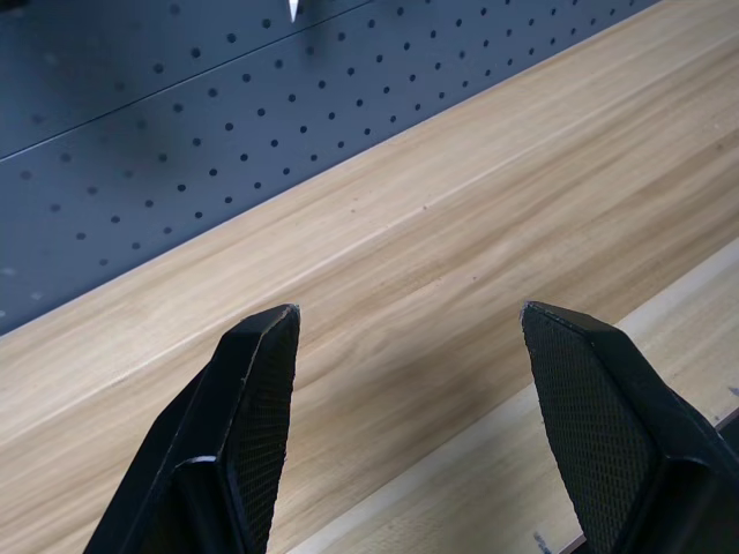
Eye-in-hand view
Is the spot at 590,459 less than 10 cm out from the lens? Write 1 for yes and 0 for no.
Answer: 1
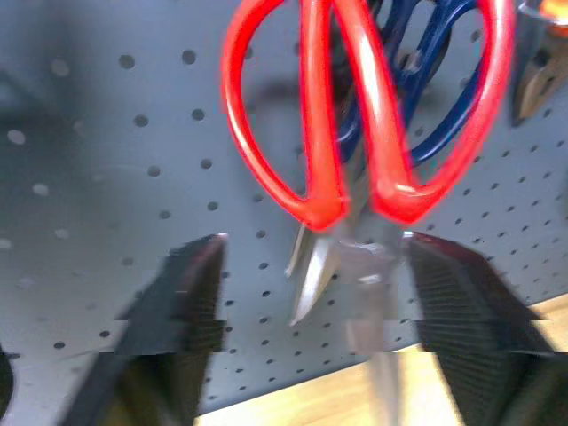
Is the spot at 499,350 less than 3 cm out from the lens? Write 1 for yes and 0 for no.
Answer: 0
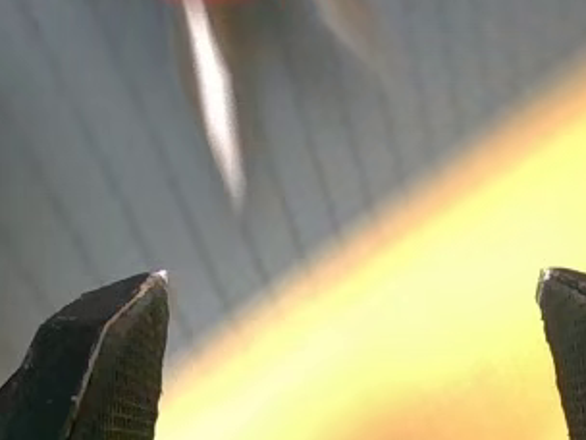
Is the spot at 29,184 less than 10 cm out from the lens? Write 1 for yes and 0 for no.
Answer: 0
